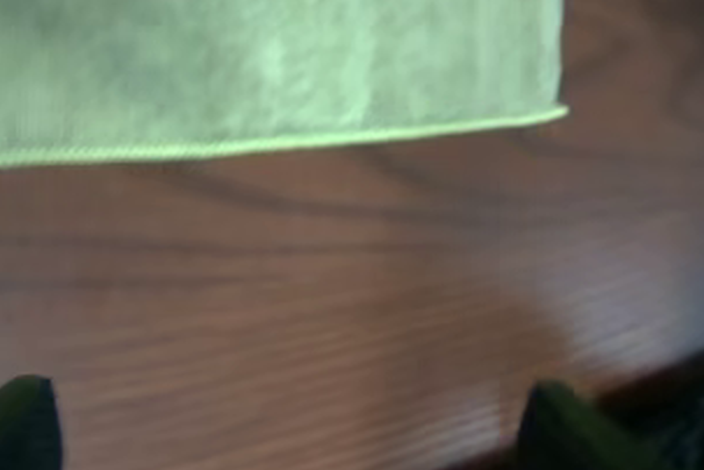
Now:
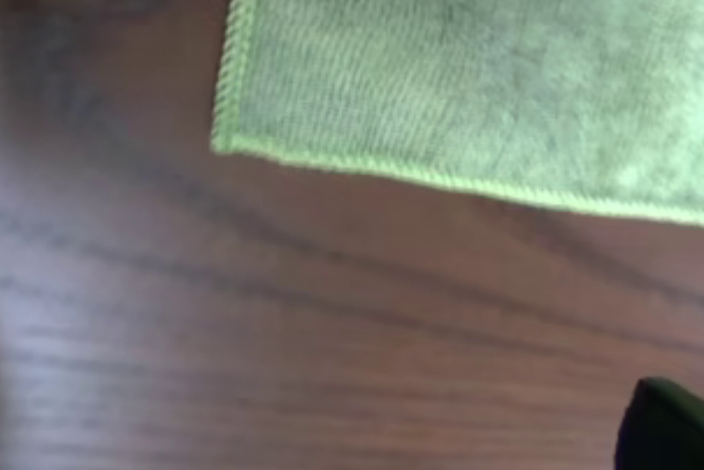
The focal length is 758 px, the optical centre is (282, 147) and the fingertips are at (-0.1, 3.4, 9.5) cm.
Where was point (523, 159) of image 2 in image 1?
[143, 123]
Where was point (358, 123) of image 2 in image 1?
[1, 124]
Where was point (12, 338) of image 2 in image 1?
out of view
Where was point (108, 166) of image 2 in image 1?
out of view
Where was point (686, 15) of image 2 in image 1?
out of view
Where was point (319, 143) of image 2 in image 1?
out of view
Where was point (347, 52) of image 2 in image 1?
out of view
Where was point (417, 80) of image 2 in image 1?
[36, 80]
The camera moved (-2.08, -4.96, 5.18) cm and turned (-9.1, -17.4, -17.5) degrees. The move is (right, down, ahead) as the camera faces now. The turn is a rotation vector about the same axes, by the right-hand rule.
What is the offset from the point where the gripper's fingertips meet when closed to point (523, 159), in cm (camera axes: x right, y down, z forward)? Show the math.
Match in image 1: (143, 123)
Lens distortion: small
With the camera's turn undone = (143, 123) rotated by (9.1, 17.4, 17.5) degrees = (404, -4)
Shift in y = -4 - 159 = -163 px
Pixels from centre = -4 - 147 = -151 px
Depth = (focal length · move down - pixels from centre · move ahead) / shift = (758 · (-4.96) - (-151) · 5.18) / (-163) = (-3759.68 - (-782.18)) / (-163) = -2977.5 / (-163) = 18.3 cm
Right of the camera = (x - centre x) · depth / focal length = (523 - 282) · 18.3 / 758 = 5.8 cm
Down from the camera = (y - centre y) · depth / focal length = (159 - 147) · 18.3 / 758 = 0.3 cm
Offset = (right, down, depth) - fingertips = (5.8, 0.3, 18.3) - (-0.1, 3.4, 9.5) = (5.9, -3.1, 8.8) cm
Is that point where the fingertips would close? no
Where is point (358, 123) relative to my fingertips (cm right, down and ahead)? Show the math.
Match in image 1: (1, 124)
Lens distortion: small
With the camera's turn undone = (1, 124) rotated by (9.1, 17.4, 17.5) degrees = (273, -39)
Shift in y = -39 - 123 = -162 px
Pixels from centre = -39 - 147 = -186 px
Depth = (focal length · move down - pixels from centre · move ahead) / shift = (758 · (-4.96) - (-186) · 5.18) / (-162) = (-3759.68 - (-963.48)) / (-162) = -2796.2 / (-162) = 17.3 cm
Right of the camera = (x - centre x) · depth / focal length = (358 - 282) · 17.3 / 758 = 1.7 cm
Down from the camera = (y - centre y) · depth / focal length = (123 - 147) · 17.3 / 758 = -0.5 cm
Offset = (right, down, depth) - fingertips = (1.7, -0.5, 17.3) - (-0.1, 3.4, 9.5) = (1.8, -3.9, 7.8) cm
Is that point where the fingertips would close? no
